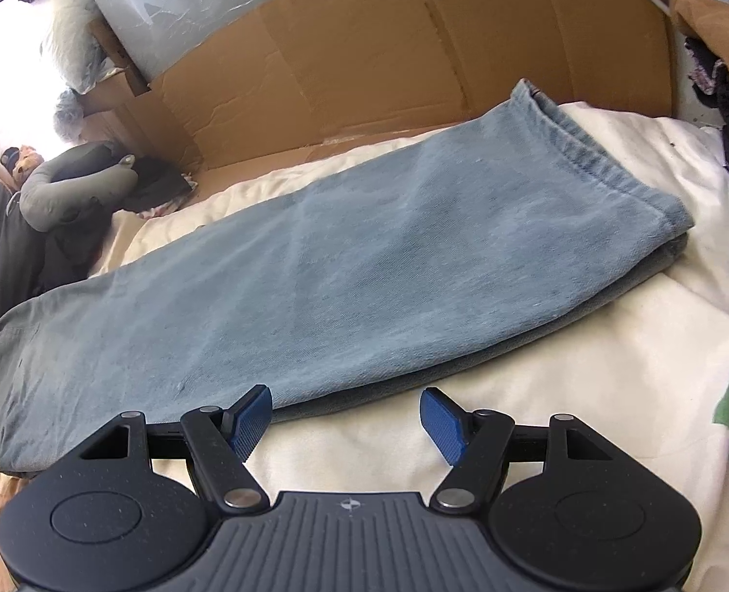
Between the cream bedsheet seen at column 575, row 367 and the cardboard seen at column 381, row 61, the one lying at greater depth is the cardboard.
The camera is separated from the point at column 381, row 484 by 0.148 m.
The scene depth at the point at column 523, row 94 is 0.240 m.
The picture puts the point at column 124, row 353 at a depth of 0.280 m.
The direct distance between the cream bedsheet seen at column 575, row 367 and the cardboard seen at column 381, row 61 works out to 0.360 m.
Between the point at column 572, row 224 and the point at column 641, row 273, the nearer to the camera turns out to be the point at column 641, row 273.
